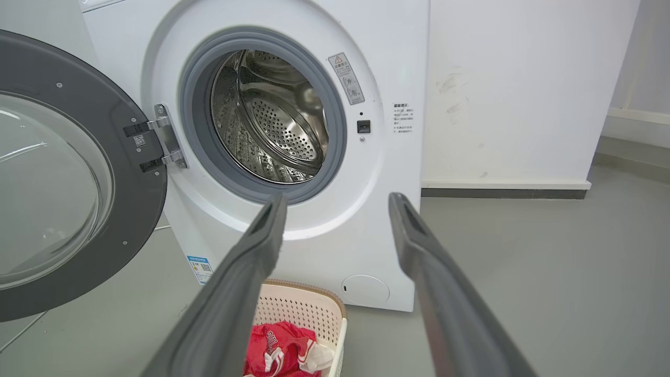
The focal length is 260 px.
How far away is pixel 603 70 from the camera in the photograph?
0.777m

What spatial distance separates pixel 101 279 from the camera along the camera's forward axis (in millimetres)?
511

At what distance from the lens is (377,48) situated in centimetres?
37.0

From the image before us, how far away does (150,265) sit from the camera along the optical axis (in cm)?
93.6

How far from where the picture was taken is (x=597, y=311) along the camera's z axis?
583mm

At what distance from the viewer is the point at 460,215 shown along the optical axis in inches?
38.49

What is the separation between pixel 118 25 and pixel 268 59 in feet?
1.319

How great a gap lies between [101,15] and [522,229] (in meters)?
1.240

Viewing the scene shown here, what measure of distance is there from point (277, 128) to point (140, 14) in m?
0.491

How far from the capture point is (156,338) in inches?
25.96

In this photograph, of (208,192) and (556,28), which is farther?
(556,28)

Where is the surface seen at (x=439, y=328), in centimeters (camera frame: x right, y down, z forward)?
(2.7, 3.6, 6.4)

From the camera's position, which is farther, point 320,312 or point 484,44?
point 484,44

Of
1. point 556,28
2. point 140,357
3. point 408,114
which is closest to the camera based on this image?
point 408,114

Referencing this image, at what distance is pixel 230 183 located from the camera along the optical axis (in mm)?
586

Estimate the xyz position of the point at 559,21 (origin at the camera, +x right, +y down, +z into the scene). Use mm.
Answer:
(695, -495, 747)

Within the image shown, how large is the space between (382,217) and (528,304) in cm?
48.0

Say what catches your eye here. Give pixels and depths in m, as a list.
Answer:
- basket (309, 314): 0.601 m
- white wall (513, 79): 0.847 m
- door (130, 173): 0.493 m
